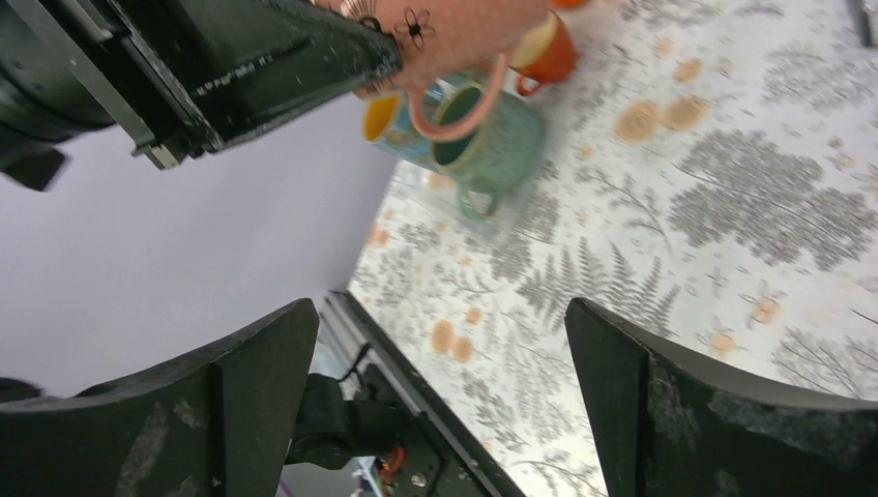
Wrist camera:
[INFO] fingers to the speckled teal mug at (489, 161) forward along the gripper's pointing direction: 0.263 m.
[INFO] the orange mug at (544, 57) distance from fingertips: 0.361 m.
